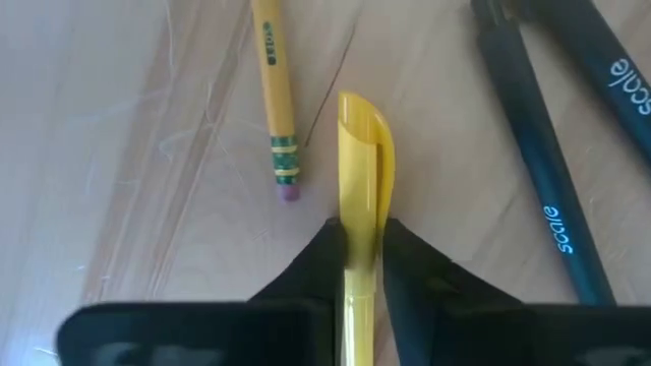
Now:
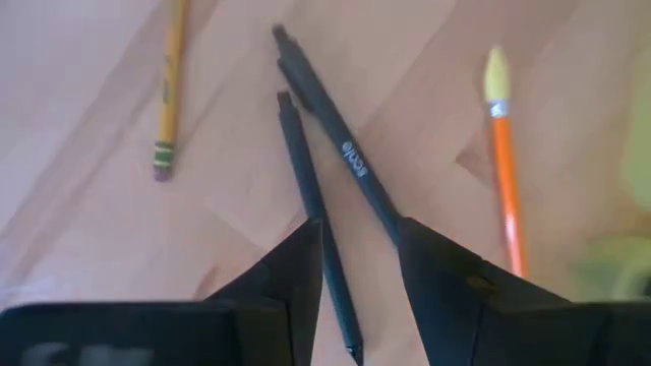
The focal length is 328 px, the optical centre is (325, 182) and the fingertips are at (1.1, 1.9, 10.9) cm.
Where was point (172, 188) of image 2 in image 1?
[309, 204]
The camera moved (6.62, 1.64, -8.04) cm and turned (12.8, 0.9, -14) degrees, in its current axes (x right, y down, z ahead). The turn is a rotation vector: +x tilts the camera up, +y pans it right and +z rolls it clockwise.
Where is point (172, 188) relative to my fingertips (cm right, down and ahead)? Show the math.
Match in image 1: (309, 204)
Lens distortion: small
With the camera's turn undone = (309, 204) rotated by (-12.8, -0.9, 14) degrees = (289, 274)
Parallax in x = 289 − 172 = 117 px
Pixels from centre = 289 − 325 = -36 px
Depth = (focal length × move right − pixels from centre × move ahead) ÷ parallax = (328 × 6.62 − (-36) × (-8.04)) ÷ 117 = (2171.36 − 289.44) ÷ 117 = 1881.92 ÷ 117 = 16.1 cm
Right of the camera = (x − centre x) × depth ÷ focal length = (172 − 325) × 16.1 ÷ 328 = -7.5 cm
Down from the camera = (y − centre y) × depth ÷ focal length = (188 − 182) × 16.1 ÷ 328 = 0.3 cm
Offset = (right, down, depth) − fingertips = (-7.5, 0.3, 16.1) − (1.1, 1.9, 10.9) = (-8.6, -1.6, 5.2) cm
Between the fingers? no
